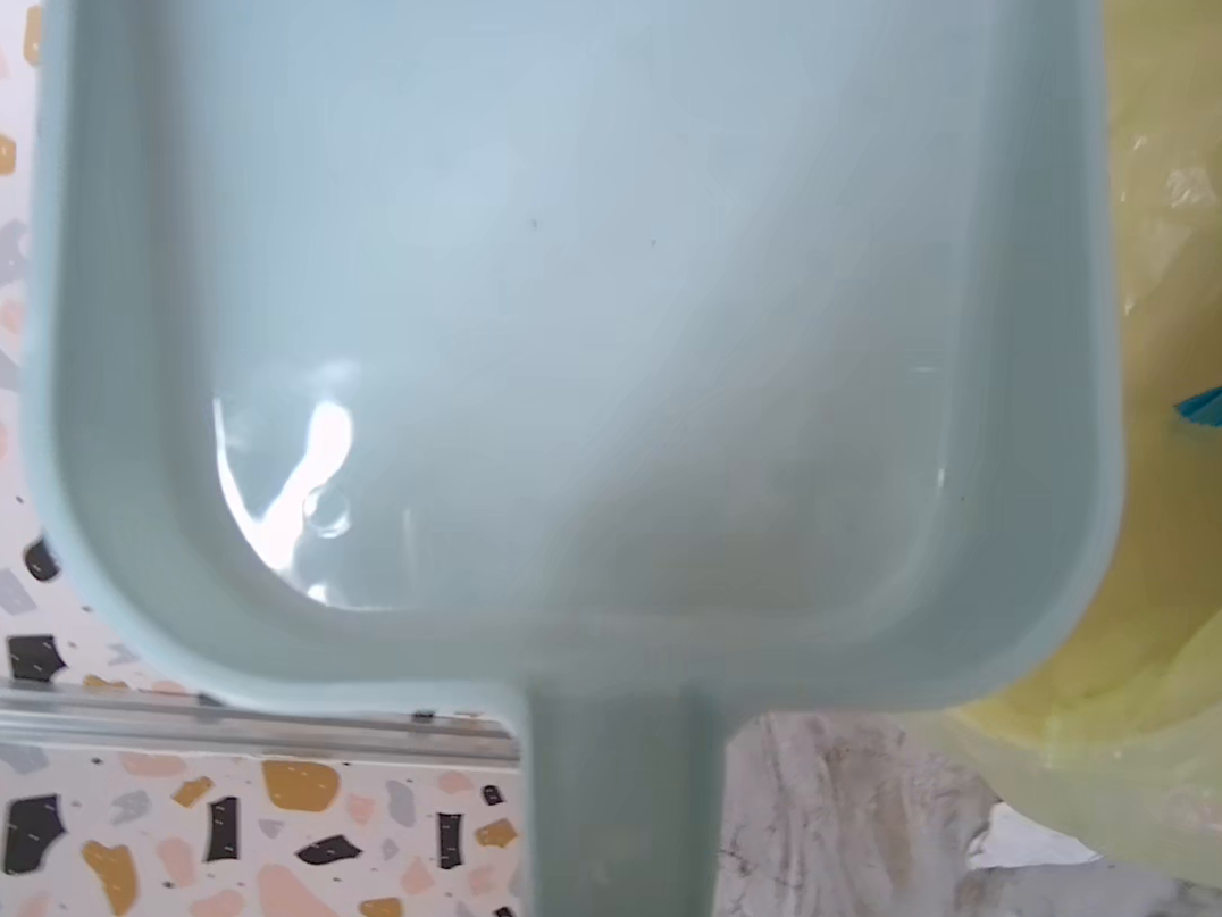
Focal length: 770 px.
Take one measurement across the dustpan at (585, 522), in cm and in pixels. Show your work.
Real size: about 11.3 cm
Edges: (45, 522), (1114, 522)
Size in the image = 1114 - 45 = 1069 px
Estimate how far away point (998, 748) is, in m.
0.155
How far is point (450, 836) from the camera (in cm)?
68.9
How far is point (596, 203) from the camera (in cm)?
10.3
